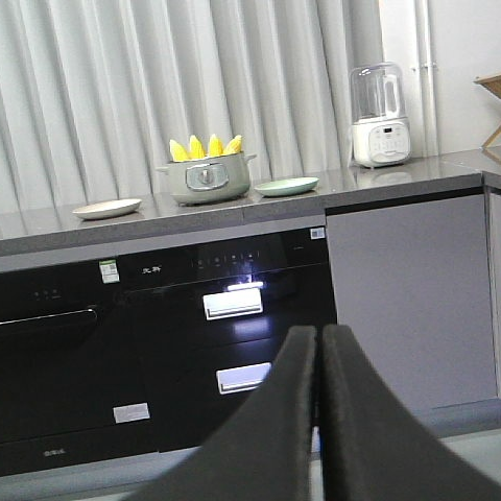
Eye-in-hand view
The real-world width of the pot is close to thirteen centimetres.
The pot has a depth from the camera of one hundred fifty centimetres.
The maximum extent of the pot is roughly twenty-four centimetres.
